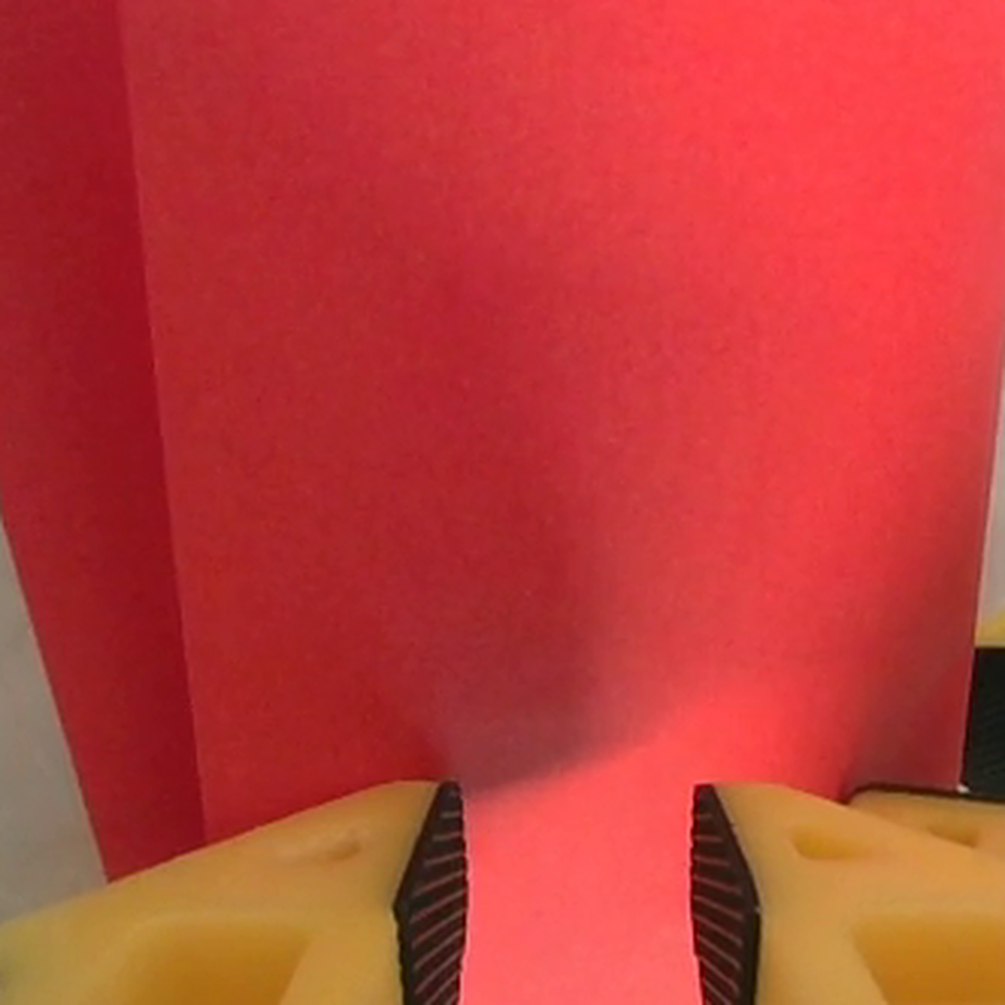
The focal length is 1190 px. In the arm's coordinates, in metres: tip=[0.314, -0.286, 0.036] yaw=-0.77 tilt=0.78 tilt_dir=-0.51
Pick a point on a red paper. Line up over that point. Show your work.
Red paper: pixel (579, 22)
Going straight down, the gripper lands at: (513, 799)
Gap right in the picture: about 0.006 m
Gap up in the picture: about 0.061 m
Picture right, in the arm's axes = (cos(yaw), sin(yaw)) = (cos(-0.77), sin(-0.77)) = (0.718, -0.696)
Picture up, in the arm's axes = (-sin(yaw), cos(yaw)) = (0.696, 0.718)
Move = gap right * picture right + gap up * picture up = 0.006 * (0.718, -0.696) + 0.061 * (0.696, 0.718) = (0.047, 0.040) m
New position = tip + move = (0.314, -0.286) + (0.047, 0.040) = (0.361, -0.246) m
Distance to move = sqrt(0.047^2 + 0.040^2) = 0.062 m
Lined up before moving (within 0.02 m)? 0.062 >= 0.02, so no
